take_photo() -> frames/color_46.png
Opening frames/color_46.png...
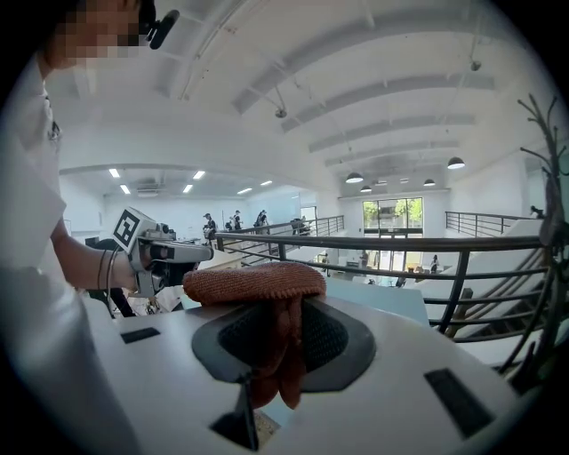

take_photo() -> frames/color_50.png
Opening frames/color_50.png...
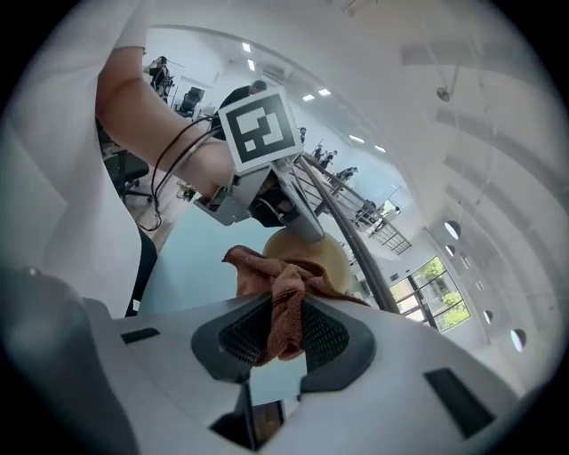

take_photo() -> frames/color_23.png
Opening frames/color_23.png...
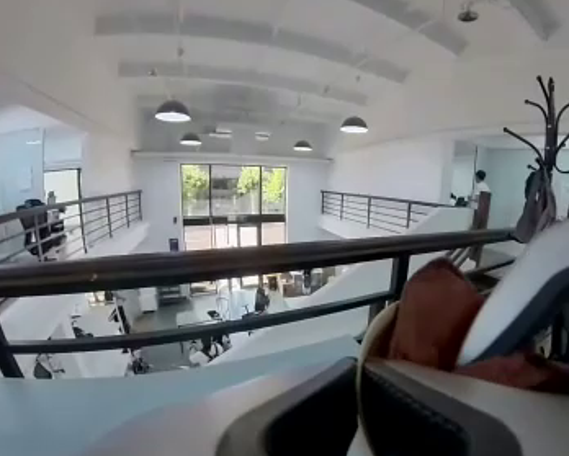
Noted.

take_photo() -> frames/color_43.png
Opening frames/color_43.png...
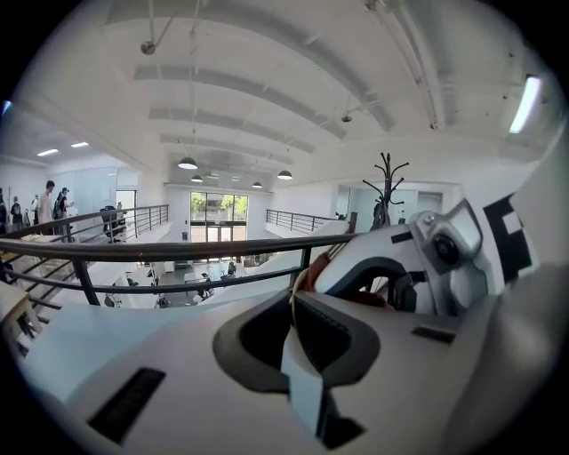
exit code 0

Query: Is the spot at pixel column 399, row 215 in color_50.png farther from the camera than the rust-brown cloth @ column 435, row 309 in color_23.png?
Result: yep
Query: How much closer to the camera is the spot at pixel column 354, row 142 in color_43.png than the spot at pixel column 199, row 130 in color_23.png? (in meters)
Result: 2.95 meters
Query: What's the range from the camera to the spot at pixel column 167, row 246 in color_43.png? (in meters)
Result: 0.49 meters
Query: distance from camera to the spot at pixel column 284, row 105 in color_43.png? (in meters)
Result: 2.59 meters
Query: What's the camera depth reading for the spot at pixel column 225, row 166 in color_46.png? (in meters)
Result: 2.38 meters
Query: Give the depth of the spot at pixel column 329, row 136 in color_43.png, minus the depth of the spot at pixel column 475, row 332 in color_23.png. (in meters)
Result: 3.89 meters
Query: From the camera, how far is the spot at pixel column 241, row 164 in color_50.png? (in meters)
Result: 0.11 meters
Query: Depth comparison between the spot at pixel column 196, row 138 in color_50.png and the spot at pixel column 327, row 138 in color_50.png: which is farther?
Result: the spot at pixel column 327, row 138 in color_50.png
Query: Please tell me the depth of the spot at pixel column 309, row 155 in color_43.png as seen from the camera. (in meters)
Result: 5.27 meters
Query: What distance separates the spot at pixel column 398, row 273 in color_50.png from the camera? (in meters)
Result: 5.35 meters
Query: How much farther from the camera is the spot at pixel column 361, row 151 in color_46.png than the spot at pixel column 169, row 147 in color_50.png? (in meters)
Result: 4.30 meters
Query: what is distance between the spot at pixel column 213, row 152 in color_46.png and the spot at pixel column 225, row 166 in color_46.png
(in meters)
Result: 0.35 meters
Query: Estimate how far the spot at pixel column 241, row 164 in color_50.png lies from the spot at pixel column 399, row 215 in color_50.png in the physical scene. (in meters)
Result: 6.05 meters
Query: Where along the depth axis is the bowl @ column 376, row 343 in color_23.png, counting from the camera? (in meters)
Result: 0.11 meters
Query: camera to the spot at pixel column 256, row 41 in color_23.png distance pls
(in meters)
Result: 3.67 meters
